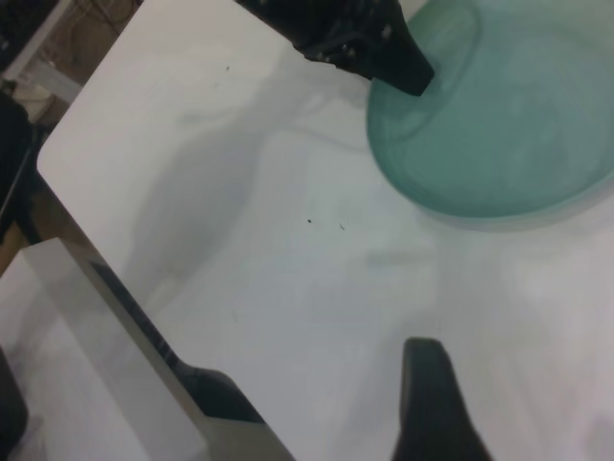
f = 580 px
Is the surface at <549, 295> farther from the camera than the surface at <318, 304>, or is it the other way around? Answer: The more distant is the surface at <318, 304>.
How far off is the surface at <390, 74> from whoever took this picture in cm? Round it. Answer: About 39 centimetres from the camera.
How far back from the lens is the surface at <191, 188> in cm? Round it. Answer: Around 55 centimetres.
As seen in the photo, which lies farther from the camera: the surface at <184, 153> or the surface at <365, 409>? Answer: The farther one is the surface at <184, 153>.
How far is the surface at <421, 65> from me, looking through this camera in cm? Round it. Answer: I'd estimate 40 centimetres.
